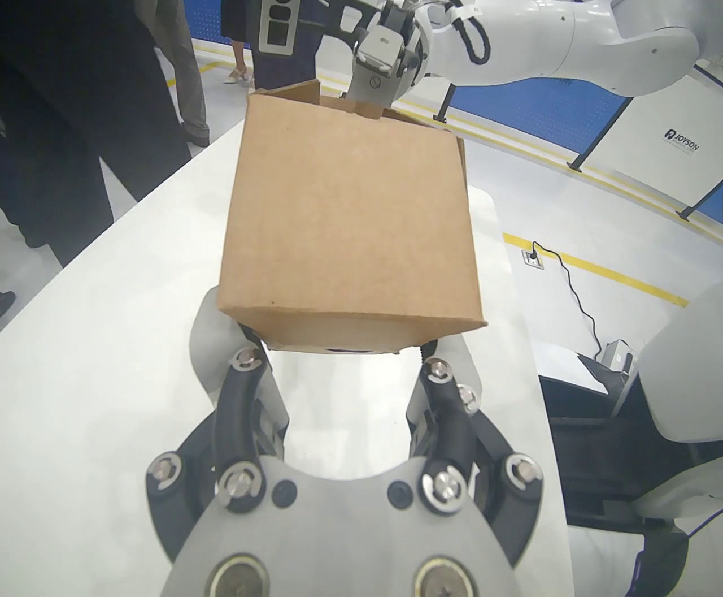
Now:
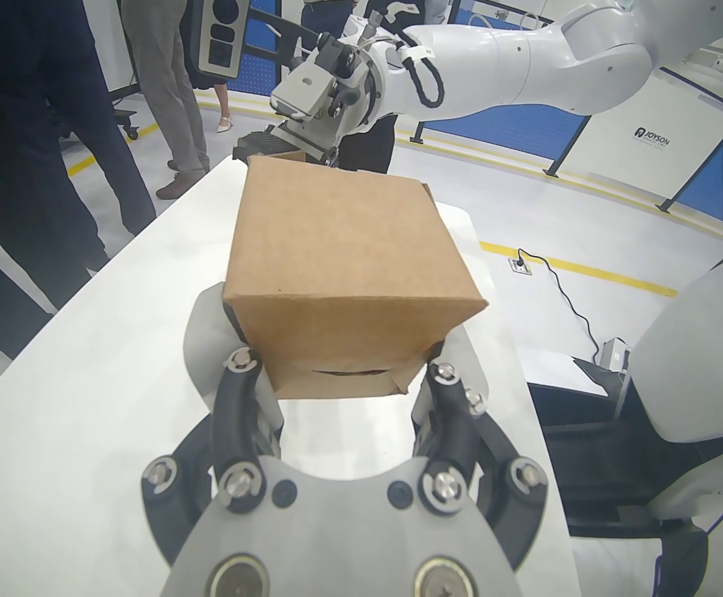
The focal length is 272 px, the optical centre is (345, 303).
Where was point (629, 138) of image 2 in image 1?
[658, 139]
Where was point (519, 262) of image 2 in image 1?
[533, 255]
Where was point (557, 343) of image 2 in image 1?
[560, 339]
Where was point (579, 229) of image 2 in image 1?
[597, 228]
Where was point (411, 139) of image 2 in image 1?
[434, 117]
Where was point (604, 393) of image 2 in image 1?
[605, 391]
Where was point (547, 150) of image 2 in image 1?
[573, 142]
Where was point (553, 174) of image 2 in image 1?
[577, 168]
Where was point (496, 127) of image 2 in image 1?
[524, 112]
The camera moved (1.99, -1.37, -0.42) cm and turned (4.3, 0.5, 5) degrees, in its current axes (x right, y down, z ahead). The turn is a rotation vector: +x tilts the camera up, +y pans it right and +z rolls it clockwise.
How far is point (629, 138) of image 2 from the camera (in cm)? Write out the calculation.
Same point in image 1: (658, 139)
Lens distortion: too large to triangulate
Estimated depth ≈ 238.9 cm
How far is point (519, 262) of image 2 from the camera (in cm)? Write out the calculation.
Same point in image 1: (533, 255)
Lens distortion: small
With the camera's turn undone = (533, 255) rotated by (-4.3, -0.5, -5) degrees = (523, 260)
Disparity in x = 523 − 519 = 4 px, too small to triangulate
Estimated depth ≈ 163.9 cm
